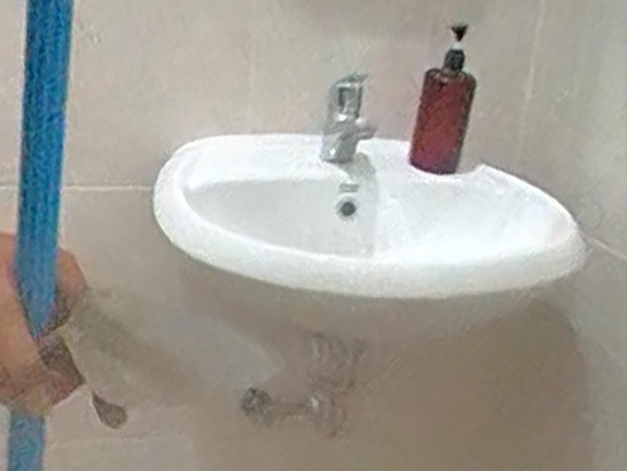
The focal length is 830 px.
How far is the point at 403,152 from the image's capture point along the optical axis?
115.6cm

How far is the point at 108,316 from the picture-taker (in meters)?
0.463

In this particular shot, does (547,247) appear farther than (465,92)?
No

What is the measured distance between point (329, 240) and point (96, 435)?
54.1 centimetres

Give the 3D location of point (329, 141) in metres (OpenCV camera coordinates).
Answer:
(0.021, -0.125, 1.107)

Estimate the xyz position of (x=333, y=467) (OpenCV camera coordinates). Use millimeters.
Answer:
(28, 320, 1146)

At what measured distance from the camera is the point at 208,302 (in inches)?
49.44

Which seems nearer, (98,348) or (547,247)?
(98,348)

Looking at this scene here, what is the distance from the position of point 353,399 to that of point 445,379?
0.168 metres

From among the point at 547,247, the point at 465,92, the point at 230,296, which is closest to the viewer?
the point at 547,247

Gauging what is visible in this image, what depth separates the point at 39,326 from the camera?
1.420 feet

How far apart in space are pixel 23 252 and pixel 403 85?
804 mm

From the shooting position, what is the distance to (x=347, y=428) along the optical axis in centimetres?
110.0

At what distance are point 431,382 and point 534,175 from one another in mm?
337

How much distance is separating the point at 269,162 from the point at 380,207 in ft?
0.596

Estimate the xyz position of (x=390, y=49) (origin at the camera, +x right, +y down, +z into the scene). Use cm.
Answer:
(10.9, -26.2, 117.4)

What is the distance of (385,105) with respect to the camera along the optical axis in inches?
46.63

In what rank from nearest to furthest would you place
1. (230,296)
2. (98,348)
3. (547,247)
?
(98,348), (547,247), (230,296)

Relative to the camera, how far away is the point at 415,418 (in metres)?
1.008

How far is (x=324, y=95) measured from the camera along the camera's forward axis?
112.2cm

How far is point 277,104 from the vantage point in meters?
1.170

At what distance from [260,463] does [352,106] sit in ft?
1.753
